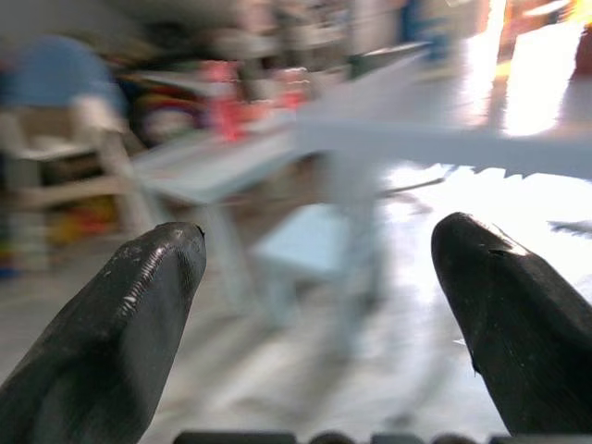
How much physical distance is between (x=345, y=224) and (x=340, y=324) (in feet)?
0.940

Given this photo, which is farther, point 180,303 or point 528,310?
point 180,303

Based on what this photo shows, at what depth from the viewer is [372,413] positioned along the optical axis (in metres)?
0.874

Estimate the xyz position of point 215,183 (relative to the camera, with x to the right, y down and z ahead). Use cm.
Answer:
(-21.4, -10.3, 99.7)

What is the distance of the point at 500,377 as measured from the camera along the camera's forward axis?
7.3cm

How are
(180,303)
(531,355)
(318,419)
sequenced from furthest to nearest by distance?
1. (318,419)
2. (180,303)
3. (531,355)

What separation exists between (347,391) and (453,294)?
3.042ft

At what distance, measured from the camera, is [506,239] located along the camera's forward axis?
80 millimetres

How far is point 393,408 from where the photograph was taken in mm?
877

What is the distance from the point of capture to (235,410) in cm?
90.9

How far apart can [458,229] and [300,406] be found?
3.024 ft

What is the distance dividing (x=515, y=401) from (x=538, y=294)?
2.2 centimetres

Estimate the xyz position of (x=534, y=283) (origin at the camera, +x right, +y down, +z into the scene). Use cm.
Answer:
(4.2, 1.1, 6.6)

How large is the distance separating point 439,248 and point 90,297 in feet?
0.274

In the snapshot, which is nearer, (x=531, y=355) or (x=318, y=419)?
(x=531, y=355)

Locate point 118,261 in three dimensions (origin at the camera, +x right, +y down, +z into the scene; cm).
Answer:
(-3.5, 0.8, 7.4)

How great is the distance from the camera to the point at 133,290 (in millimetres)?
65

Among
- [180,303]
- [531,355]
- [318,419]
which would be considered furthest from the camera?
[318,419]

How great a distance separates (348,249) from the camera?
906 mm

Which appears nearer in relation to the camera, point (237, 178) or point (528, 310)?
point (528, 310)

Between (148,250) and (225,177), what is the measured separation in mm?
972

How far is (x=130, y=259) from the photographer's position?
0.242 ft

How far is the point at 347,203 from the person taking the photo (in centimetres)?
86.6
